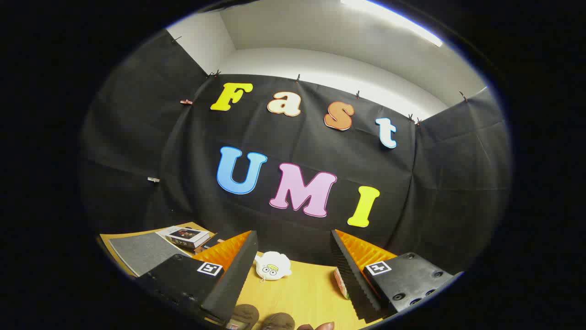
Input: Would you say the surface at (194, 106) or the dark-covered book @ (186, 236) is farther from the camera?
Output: The surface at (194, 106)
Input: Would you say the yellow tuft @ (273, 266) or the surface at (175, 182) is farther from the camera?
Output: The surface at (175, 182)
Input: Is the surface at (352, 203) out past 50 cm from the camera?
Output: Yes
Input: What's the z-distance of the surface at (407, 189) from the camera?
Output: 90.9 cm
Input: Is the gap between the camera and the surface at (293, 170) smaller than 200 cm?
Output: Yes
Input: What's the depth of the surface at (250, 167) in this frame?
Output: 91.0 cm
